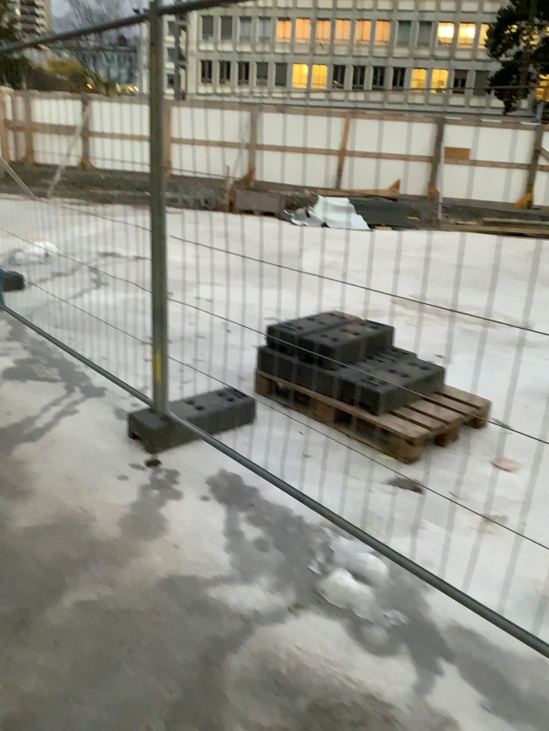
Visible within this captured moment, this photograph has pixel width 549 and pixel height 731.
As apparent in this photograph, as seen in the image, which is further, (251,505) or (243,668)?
(251,505)

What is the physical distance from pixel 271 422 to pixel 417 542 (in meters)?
1.15

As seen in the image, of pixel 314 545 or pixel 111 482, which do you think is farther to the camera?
pixel 111 482

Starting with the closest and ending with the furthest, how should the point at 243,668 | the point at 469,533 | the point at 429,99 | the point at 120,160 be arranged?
the point at 429,99 → the point at 243,668 → the point at 469,533 → the point at 120,160

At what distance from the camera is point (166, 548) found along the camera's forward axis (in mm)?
2283

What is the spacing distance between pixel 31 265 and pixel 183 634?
290cm

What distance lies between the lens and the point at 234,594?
2072 millimetres

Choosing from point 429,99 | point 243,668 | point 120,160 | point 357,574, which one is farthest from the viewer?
point 120,160

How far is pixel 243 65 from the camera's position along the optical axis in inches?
84.4

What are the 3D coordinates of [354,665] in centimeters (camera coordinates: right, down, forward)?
(24, 92, 181)

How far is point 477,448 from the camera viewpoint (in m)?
3.26

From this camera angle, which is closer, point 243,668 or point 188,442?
point 243,668

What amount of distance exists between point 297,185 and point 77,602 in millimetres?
1603

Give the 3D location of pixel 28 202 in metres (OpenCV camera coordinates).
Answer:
(-1.54, -0.97, 3.81)

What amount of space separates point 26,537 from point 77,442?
78 centimetres

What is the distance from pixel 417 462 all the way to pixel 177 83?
2064 mm

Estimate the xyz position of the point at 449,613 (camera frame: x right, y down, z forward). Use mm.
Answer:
(586, 857, 2025)

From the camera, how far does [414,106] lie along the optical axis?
1.68m

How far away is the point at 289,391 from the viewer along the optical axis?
11.4 feet

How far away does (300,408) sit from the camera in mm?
3449

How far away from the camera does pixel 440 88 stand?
1624mm

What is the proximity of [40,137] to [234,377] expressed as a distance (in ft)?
6.09

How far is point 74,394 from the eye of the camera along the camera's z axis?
357 centimetres
